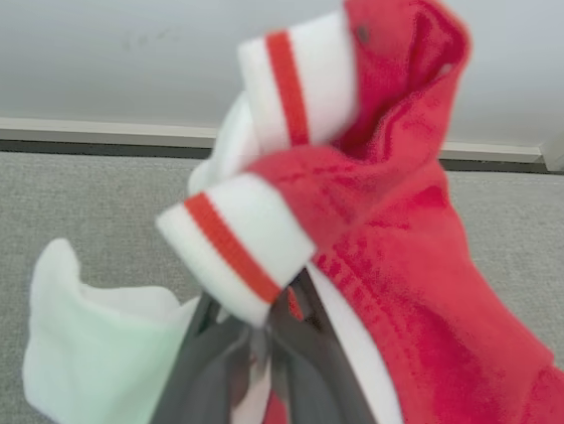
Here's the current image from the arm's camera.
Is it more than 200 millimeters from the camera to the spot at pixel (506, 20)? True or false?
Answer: True.
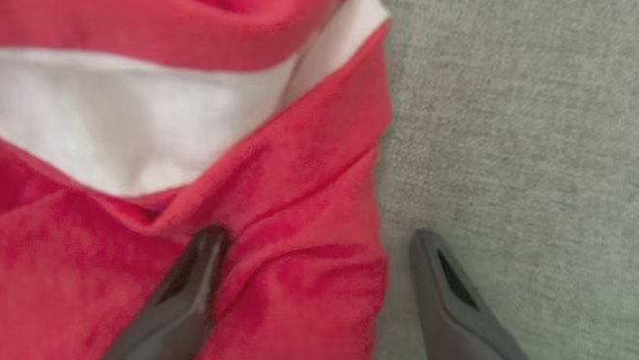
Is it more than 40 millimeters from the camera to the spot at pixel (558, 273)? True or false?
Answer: True.
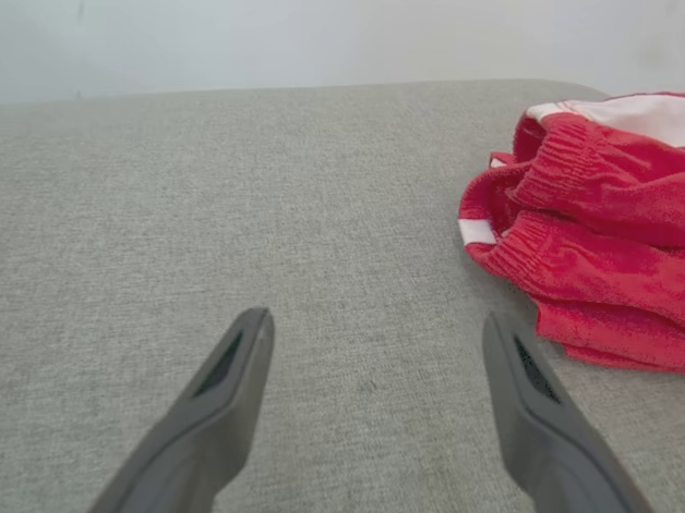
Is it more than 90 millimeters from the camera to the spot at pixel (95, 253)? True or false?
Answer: True.
